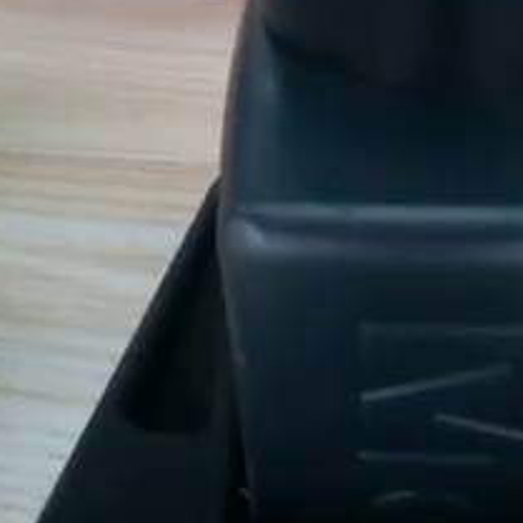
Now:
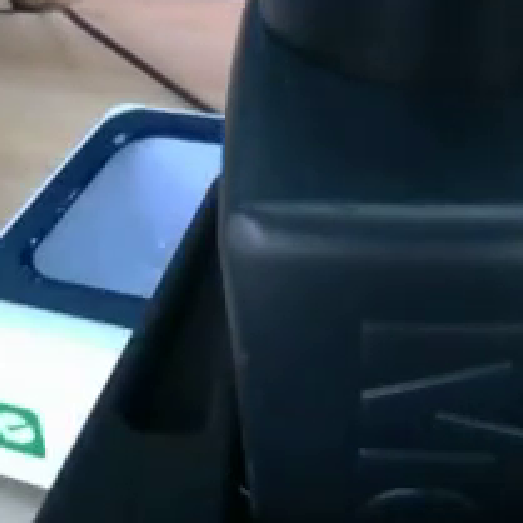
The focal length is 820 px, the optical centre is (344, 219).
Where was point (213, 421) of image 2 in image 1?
on the gripper
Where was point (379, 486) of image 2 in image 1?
on the gripper
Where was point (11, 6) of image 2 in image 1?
out of view
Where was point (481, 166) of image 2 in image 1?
on the gripper
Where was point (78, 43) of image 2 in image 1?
out of view
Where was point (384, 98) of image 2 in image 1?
on the gripper
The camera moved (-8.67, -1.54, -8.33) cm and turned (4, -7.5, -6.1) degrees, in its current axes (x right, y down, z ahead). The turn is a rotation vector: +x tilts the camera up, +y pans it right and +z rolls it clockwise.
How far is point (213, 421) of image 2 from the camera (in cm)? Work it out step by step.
Match in image 1: it moves with the camera, so can't triangulate
Depth ≈ 8.1 cm
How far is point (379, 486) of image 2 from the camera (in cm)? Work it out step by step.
Match in image 1: it moves with the camera, so can't triangulate
Depth ≈ 7.2 cm
